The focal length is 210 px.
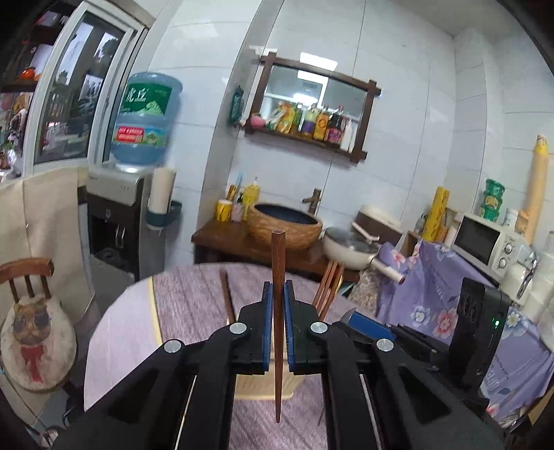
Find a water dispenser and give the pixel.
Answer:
(118, 222)

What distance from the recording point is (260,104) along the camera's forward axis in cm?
110.5

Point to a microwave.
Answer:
[485,242]

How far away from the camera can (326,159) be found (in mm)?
1216

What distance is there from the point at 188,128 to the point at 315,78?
83.9 centimetres

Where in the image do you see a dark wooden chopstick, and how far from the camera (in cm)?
(277, 256), 12.1 cm

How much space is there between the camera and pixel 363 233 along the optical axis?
972mm

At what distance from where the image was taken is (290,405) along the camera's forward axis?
0.960ft

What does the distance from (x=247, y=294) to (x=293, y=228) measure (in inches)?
15.59

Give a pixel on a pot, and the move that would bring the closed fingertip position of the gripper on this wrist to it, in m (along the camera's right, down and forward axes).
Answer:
(350, 249), offset (0.316, 0.040, 0.757)

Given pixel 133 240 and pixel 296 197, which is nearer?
pixel 133 240

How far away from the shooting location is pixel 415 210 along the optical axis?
4.193 feet

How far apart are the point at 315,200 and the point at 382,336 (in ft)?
3.517

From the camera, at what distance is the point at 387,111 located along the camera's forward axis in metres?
1.089

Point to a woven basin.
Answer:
[287,225]

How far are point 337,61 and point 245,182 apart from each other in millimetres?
1028

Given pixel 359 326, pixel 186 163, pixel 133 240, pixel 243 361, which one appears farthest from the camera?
pixel 186 163

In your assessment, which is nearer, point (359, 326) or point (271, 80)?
point (359, 326)

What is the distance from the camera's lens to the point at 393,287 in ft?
2.776

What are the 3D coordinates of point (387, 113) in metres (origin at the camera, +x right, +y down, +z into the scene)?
(0.714, -0.774, 1.093)

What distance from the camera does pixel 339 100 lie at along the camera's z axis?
3.587 feet

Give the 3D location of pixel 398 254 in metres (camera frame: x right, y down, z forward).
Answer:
(0.600, 0.111, 0.930)

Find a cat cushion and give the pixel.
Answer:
[31,329]
